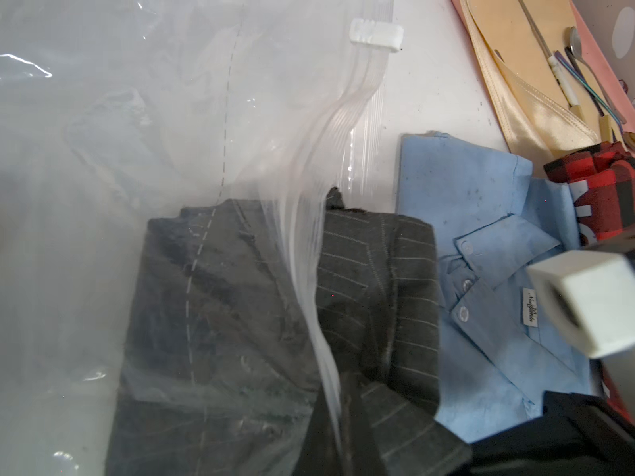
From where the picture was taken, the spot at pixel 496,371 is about 211 millimetres away.
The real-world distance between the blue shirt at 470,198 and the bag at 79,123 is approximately 322 millimetres.
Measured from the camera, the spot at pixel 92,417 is 160 millimetres away.
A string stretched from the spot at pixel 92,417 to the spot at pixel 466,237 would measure 295 millimetres.
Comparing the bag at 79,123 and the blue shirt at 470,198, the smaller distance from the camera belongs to the bag.
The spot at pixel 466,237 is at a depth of 244 millimetres.
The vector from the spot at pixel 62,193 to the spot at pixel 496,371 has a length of 335 millimetres.
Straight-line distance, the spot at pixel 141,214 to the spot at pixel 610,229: 379 millimetres.
